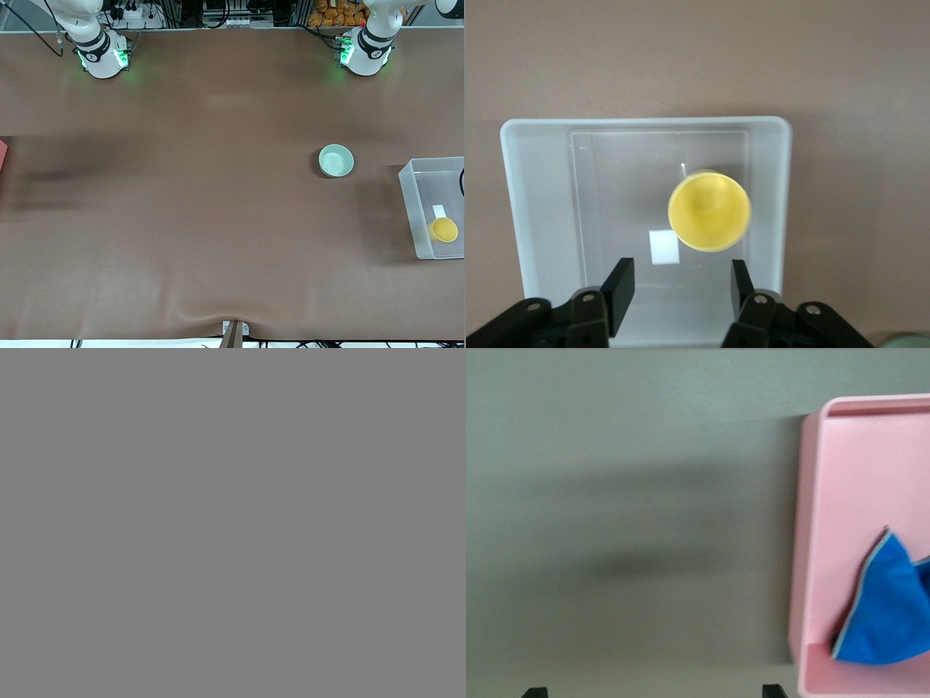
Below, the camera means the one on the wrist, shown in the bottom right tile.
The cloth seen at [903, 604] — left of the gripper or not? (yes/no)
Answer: no
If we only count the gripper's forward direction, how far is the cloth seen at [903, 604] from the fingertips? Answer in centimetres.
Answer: Roughly 24.5 centimetres.
